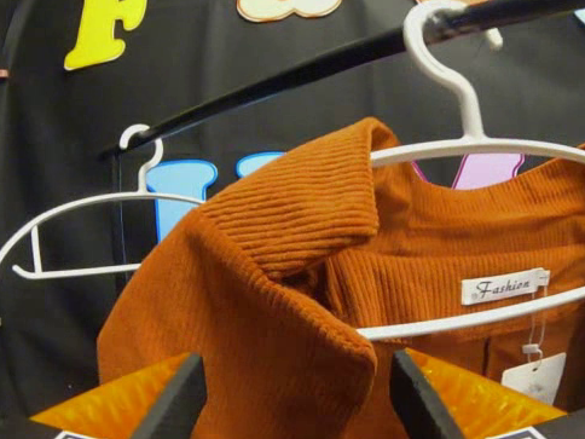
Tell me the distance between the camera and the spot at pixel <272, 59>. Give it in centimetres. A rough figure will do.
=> 74
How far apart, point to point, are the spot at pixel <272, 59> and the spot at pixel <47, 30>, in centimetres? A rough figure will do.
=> 66
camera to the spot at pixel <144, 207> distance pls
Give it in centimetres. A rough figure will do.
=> 76
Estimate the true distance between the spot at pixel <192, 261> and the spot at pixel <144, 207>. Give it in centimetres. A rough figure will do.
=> 65
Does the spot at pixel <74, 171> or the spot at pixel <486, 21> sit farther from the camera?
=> spot at pixel <74, 171>
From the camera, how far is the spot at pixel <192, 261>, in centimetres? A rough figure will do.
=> 17
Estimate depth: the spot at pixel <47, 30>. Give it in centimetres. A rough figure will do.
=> 78
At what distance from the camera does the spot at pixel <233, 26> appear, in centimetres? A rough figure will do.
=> 75
